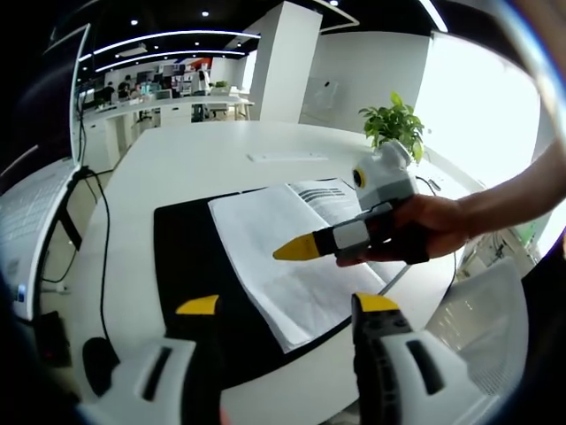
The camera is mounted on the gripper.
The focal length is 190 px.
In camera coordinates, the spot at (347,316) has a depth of twenty centimetres.
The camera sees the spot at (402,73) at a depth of one hundred seventy-two centimetres.
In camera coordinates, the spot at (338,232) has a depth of seventeen centimetres.
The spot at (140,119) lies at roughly three hundred fifty-four centimetres from the camera.
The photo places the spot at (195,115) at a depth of three hundred forty-three centimetres.
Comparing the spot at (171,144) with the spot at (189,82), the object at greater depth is the spot at (189,82).
